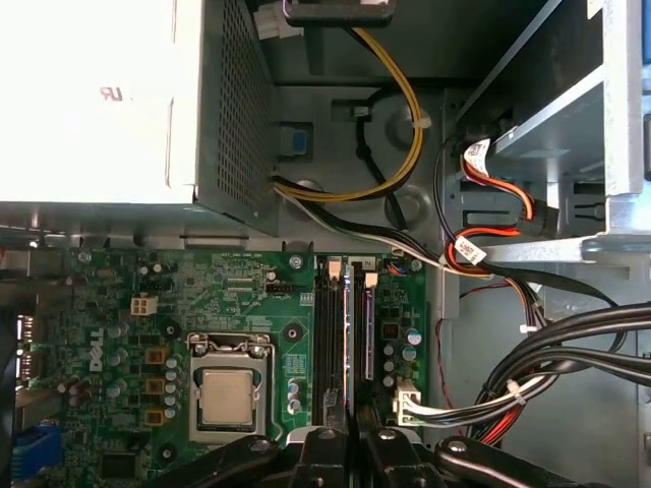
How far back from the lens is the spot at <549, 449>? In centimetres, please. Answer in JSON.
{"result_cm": 26}
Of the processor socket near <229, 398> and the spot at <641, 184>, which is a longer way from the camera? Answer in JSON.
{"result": "processor socket near <229, 398>"}
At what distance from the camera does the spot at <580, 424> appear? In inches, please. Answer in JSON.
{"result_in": 10}
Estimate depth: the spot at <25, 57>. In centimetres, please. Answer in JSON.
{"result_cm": 11}
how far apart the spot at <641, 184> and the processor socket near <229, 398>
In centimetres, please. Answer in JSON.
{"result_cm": 22}
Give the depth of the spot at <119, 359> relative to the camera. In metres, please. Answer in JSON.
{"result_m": 0.24}
